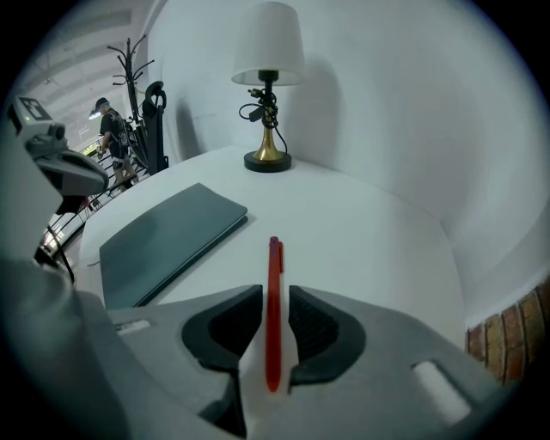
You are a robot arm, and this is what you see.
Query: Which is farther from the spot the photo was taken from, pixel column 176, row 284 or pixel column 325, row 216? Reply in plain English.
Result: In terms of distance to the camera, between pixel column 176, row 284 and pixel column 325, row 216 the larger belongs to pixel column 325, row 216.
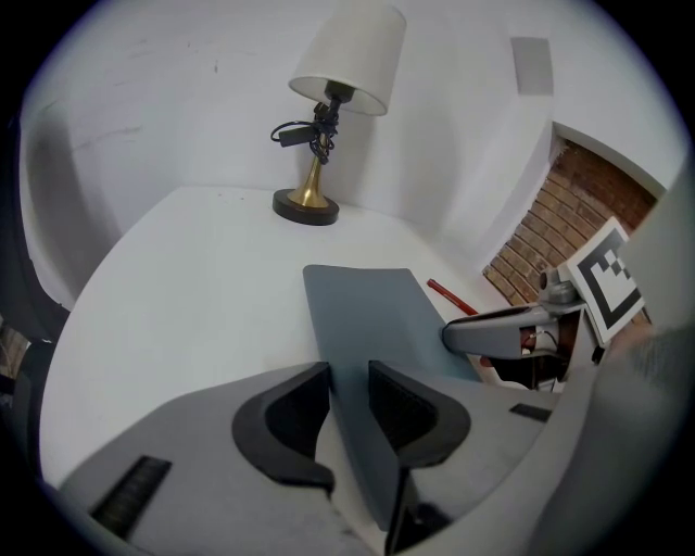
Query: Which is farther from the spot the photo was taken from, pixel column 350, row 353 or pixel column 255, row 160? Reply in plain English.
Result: In terms of distance to the camera, between pixel column 350, row 353 and pixel column 255, row 160 the larger belongs to pixel column 255, row 160.
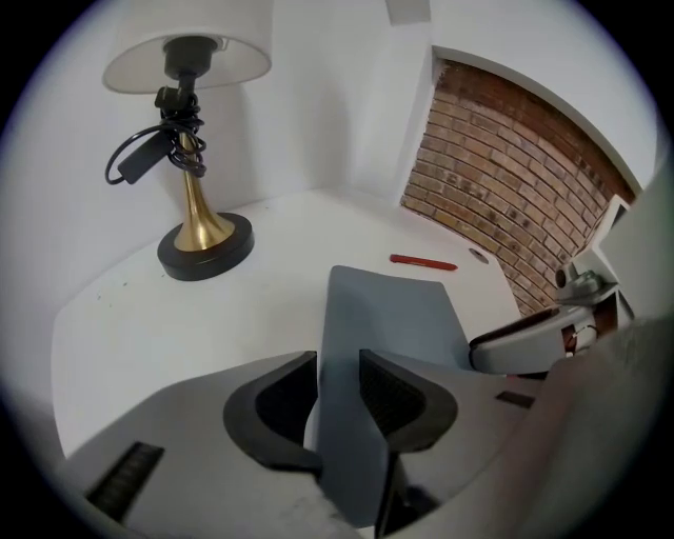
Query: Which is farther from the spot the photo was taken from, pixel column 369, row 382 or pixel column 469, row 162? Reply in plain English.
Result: In terms of distance to the camera, between pixel column 369, row 382 and pixel column 469, row 162 the larger belongs to pixel column 469, row 162.
